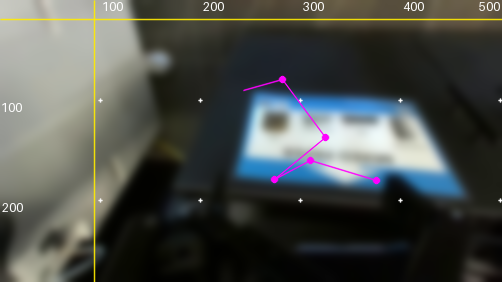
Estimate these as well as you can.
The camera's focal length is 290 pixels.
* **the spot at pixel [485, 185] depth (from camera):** 35.2 cm
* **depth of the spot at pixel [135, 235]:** 9.8 cm
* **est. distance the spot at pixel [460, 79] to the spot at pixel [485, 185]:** 30.1 cm
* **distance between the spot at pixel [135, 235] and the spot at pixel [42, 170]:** 63.9 cm
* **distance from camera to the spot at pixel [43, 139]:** 59.5 cm
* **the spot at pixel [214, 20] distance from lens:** 89.3 cm
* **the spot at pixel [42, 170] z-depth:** 59.9 cm
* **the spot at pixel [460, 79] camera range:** 56.3 cm
